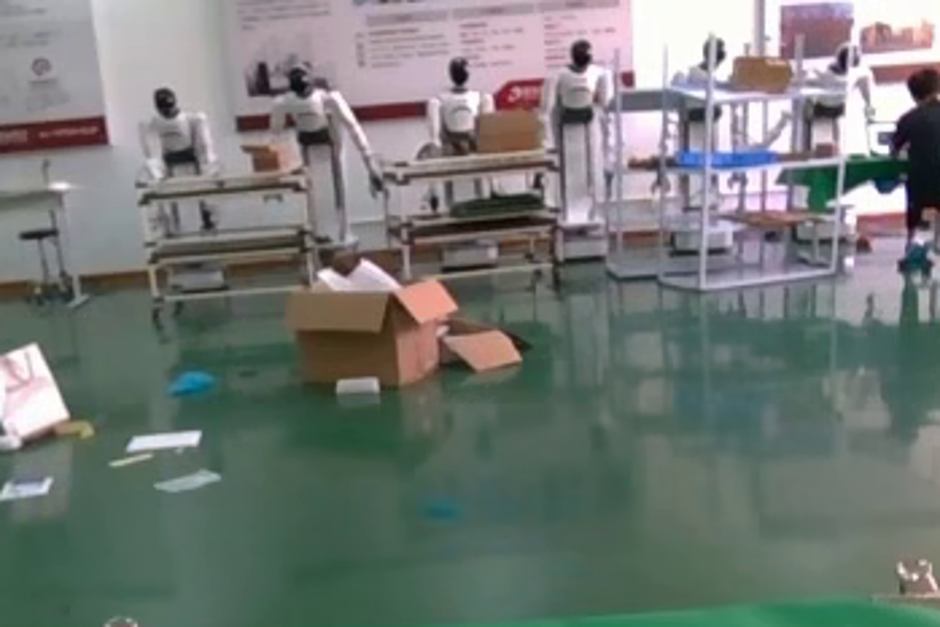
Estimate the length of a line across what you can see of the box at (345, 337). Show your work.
True size ≈ 60.0 cm
Edges: (296, 341), (436, 331)
Apparent size = √((436 − 296)² + (341 − 331)²) = 140 px
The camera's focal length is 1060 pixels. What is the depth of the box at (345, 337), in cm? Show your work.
Depth = focal length × true size / apparent size = 1060 × 60.0 / 140 = 454.3 cm
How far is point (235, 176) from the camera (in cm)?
662.2
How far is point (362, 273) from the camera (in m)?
4.563
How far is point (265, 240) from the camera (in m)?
6.765
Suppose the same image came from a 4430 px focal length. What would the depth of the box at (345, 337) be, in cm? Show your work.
Depth = focal length × true size / apparent size = 4430 × 60.0 / 140 = 1898.6 cm
